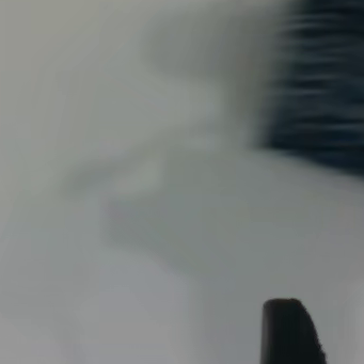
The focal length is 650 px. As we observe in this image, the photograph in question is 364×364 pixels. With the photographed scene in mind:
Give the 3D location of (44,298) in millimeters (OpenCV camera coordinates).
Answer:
(-57, 49, 271)

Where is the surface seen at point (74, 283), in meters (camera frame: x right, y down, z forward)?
(-0.045, 0.042, 0.271)

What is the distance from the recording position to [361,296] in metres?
0.262

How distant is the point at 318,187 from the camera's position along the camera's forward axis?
0.265 m

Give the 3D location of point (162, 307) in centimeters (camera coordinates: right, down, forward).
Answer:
(-0.8, 5.2, 27.2)

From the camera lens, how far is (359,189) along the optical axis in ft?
0.864

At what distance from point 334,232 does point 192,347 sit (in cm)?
7.5

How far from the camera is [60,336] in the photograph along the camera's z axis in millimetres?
268

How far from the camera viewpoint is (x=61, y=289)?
0.272m

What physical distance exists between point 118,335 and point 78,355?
0.061 feet

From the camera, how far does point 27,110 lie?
28.3 centimetres

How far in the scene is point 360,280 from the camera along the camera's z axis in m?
0.261

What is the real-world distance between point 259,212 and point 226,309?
41mm

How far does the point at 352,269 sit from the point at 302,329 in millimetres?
156

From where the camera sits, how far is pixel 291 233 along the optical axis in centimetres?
26.4

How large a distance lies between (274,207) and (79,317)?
0.092 m

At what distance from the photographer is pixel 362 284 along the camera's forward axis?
0.261m

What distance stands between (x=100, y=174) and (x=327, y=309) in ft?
0.357
